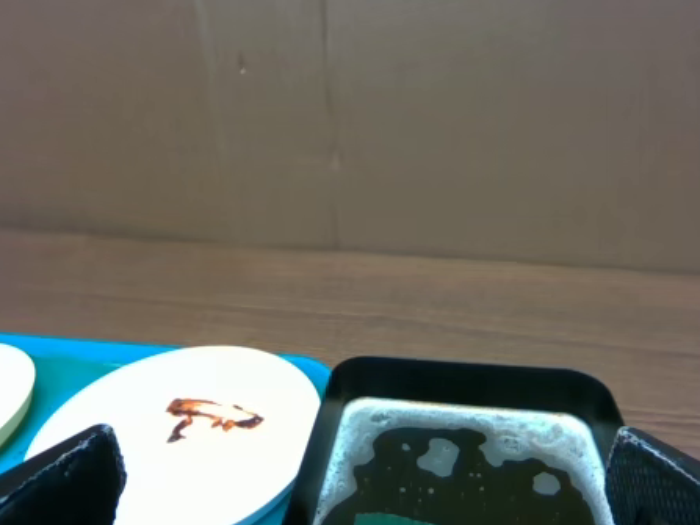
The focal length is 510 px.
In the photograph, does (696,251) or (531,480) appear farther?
(696,251)

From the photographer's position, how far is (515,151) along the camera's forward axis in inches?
21.82

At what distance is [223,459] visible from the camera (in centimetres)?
33.2

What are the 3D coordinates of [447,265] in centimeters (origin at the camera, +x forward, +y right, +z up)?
(60.9, 11.7, -0.4)

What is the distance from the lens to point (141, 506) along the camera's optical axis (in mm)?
301

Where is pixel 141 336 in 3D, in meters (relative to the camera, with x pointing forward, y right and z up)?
(0.490, -0.199, -0.071)

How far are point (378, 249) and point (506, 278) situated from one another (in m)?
0.16

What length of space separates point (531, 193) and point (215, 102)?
386 mm

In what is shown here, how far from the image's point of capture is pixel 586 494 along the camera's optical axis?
0.968 feet

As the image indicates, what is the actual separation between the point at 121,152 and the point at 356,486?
555 millimetres

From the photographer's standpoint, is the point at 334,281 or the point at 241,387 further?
the point at 334,281

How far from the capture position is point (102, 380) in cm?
38.4

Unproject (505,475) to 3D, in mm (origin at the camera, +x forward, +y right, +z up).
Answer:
(312, 97, -133)

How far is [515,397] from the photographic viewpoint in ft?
1.18

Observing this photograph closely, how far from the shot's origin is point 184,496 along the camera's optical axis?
1.006ft

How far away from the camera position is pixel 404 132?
574mm

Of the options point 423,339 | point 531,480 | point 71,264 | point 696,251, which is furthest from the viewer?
point 71,264

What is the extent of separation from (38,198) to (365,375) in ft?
2.06

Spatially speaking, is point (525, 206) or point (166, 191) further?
point (166, 191)

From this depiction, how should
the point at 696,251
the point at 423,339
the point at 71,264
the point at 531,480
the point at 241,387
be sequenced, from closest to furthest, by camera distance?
the point at 531,480 < the point at 241,387 < the point at 423,339 < the point at 696,251 < the point at 71,264

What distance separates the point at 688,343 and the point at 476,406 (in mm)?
226

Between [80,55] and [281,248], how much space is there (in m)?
0.34

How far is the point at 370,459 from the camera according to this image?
32.5 centimetres
